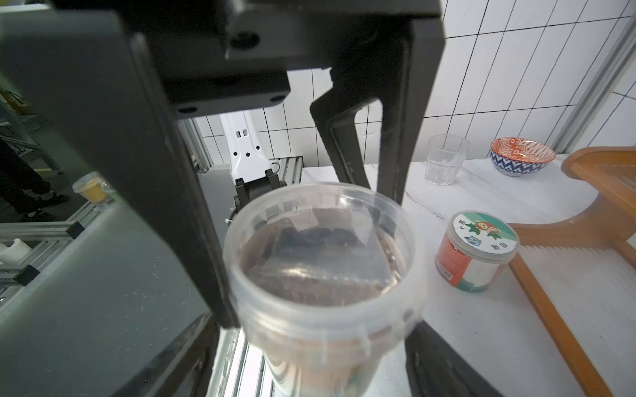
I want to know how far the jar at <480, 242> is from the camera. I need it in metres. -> 0.307 metres
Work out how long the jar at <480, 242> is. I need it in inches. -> 4.5 inches
